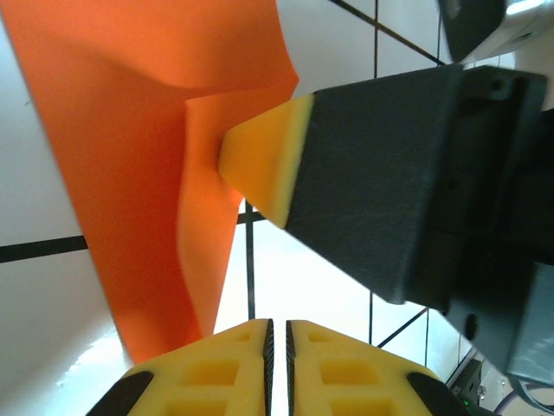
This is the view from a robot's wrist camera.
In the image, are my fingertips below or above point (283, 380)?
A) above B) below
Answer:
A)
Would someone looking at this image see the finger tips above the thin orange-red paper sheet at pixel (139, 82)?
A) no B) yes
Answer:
A)
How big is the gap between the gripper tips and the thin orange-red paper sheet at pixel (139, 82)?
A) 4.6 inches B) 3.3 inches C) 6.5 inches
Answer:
B)
